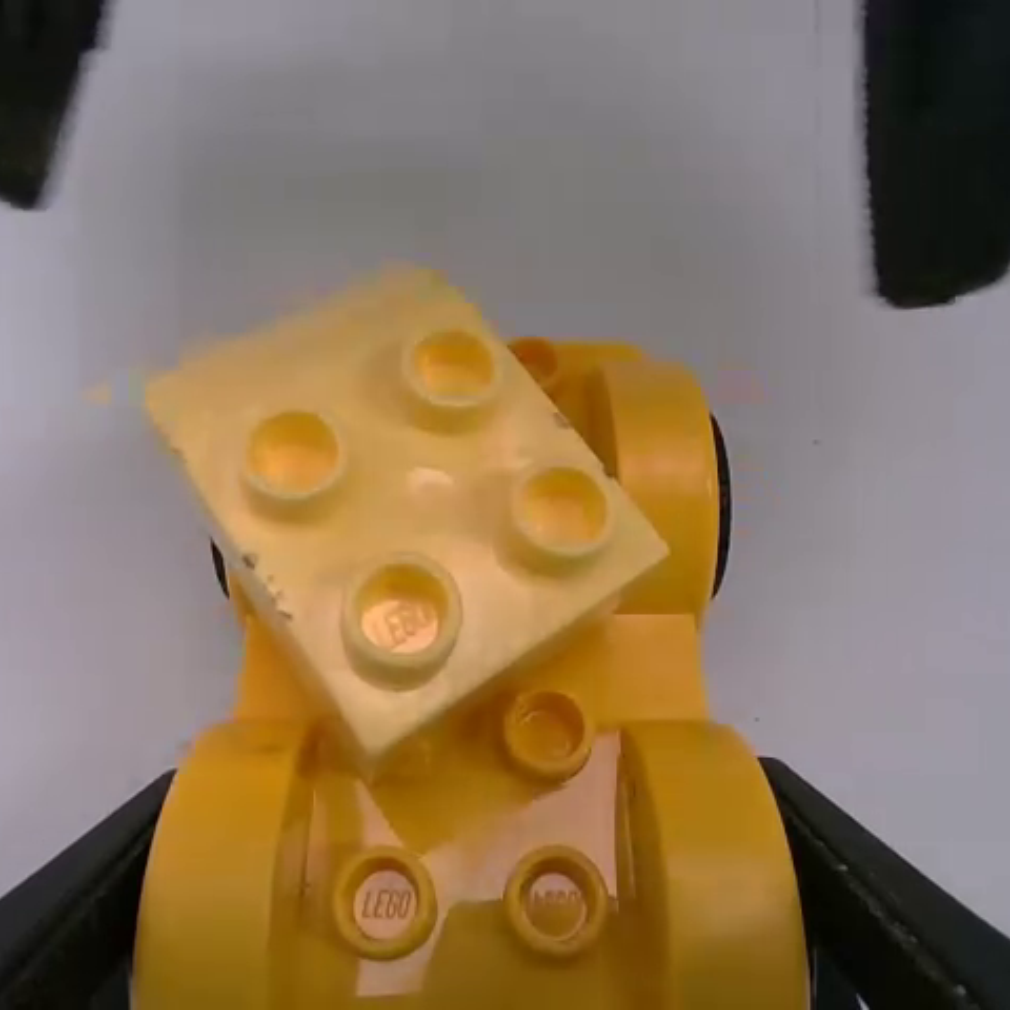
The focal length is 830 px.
The pale yellow block @ (405, 527) — how wide is it in reality?
A. 0.099 m
B. 0.057 m
C. 0.019 m
D. 0.033 m
Answer: D
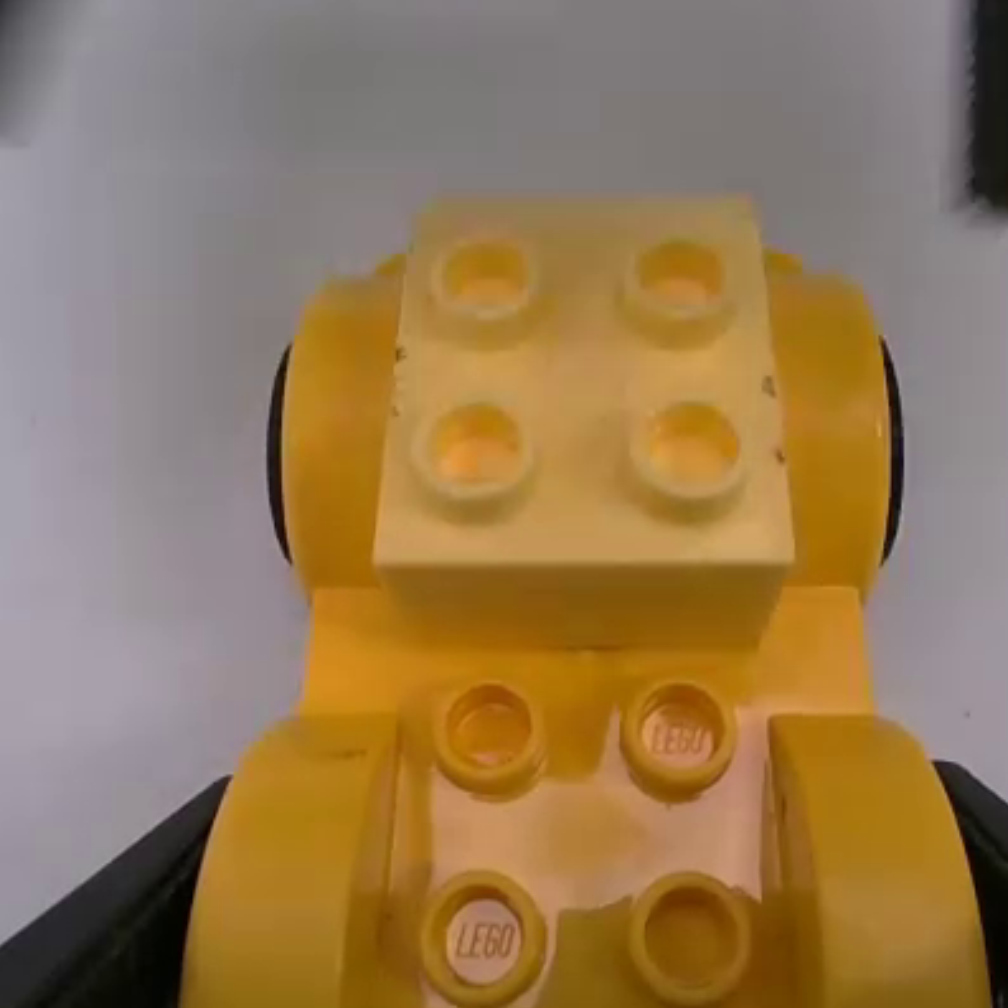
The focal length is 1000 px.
The pale brick @ (585, 481) — how wide is it in reality?
A. 0.005 m
B. 0.017 m
C. 0.009 m
D. 0.031 m
Answer: D
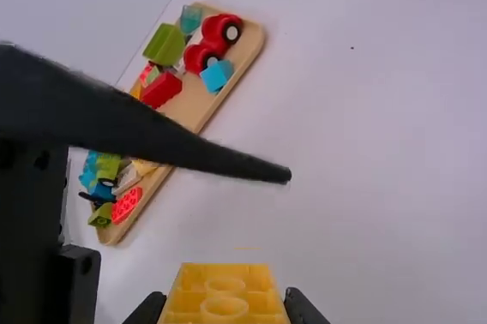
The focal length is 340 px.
The bright blue block @ (216, 75) — how wide is it in reality?
A. 0.043 m
B. 0.025 m
C. 0.075 m
D. 0.014 m
Answer: A
